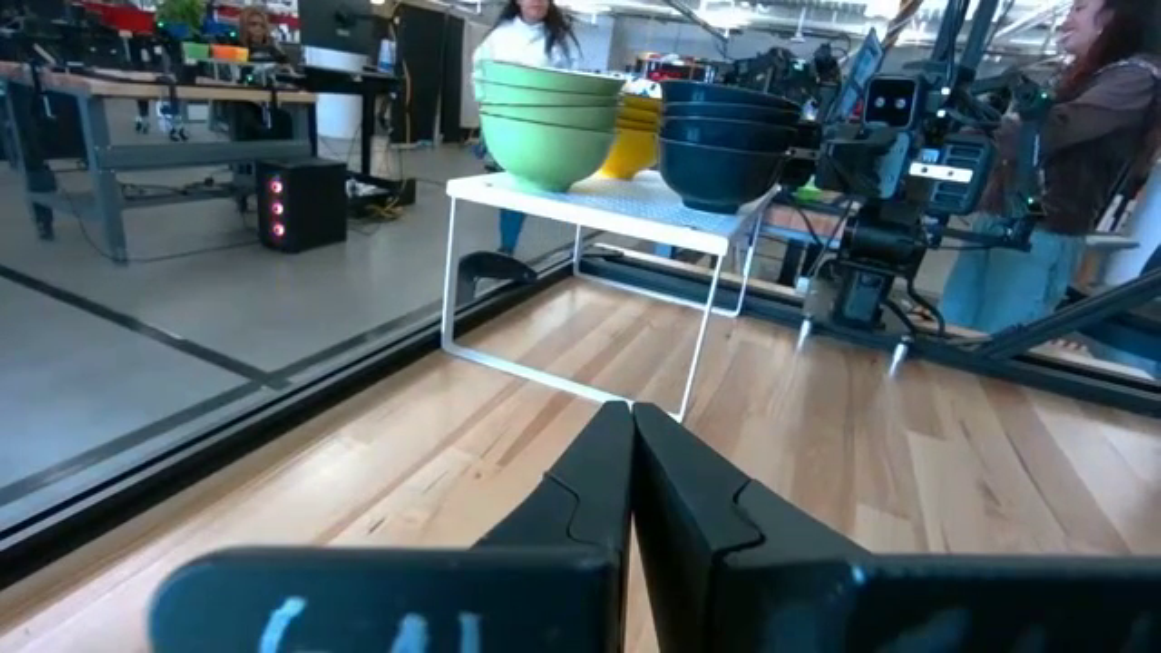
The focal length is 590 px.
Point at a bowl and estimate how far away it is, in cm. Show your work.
Pixel: (550, 155)
Edge pixels: (489, 148), (600, 164)
Size in pixels = √((600 − 489)² + (164 − 148)²) = 112 px
Actual size ≈ 9.2 cm
Depth = focal length × actual size ÷ size in pixels = 590 × 9.2 ÷ 112 = 48.5 cm
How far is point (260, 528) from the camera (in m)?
0.31
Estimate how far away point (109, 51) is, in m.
2.53
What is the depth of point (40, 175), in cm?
312.1
